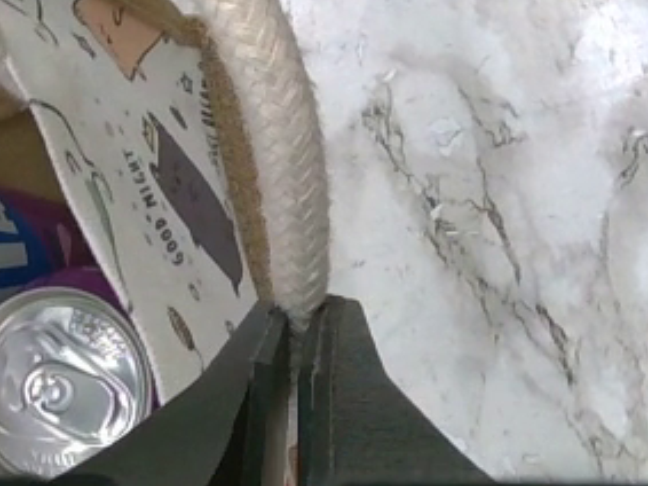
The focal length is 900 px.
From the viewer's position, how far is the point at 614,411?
0.316 meters

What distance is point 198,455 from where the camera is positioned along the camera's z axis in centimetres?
8.5

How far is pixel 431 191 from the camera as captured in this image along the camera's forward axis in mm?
334

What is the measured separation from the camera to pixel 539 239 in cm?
32.5

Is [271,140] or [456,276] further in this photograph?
[456,276]

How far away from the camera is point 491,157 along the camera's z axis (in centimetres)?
33.1

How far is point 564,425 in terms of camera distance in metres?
0.318

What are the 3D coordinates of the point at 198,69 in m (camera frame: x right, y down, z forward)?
(-0.048, -0.066, 0.342)

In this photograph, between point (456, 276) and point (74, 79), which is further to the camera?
point (456, 276)

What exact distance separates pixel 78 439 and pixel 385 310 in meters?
0.136

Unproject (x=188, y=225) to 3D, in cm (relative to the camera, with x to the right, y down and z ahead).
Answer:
(-4.2, -0.6, 28.3)

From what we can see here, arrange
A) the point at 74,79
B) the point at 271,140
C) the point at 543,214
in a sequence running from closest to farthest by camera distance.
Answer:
the point at 271,140 < the point at 74,79 < the point at 543,214

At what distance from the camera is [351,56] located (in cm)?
34.3

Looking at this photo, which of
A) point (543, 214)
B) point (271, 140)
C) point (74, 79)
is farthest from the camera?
point (543, 214)

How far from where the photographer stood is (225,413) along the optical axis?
0.312 feet

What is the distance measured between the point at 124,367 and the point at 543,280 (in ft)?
0.530

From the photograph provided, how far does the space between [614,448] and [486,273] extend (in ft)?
0.247

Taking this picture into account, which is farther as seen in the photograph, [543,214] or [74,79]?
[543,214]

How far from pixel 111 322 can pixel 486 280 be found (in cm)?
14.9

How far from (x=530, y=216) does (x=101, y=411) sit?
0.564 ft

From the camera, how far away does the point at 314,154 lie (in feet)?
0.398

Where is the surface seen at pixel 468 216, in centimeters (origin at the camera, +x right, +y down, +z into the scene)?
(5.3, -1.0, 33.0)

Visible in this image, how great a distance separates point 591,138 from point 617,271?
49mm
